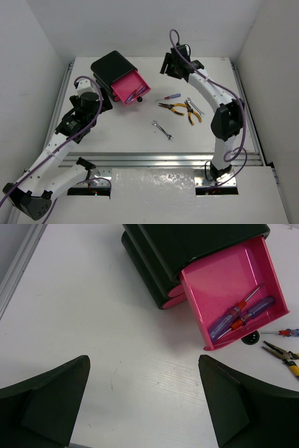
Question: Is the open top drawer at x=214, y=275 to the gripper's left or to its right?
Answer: Right

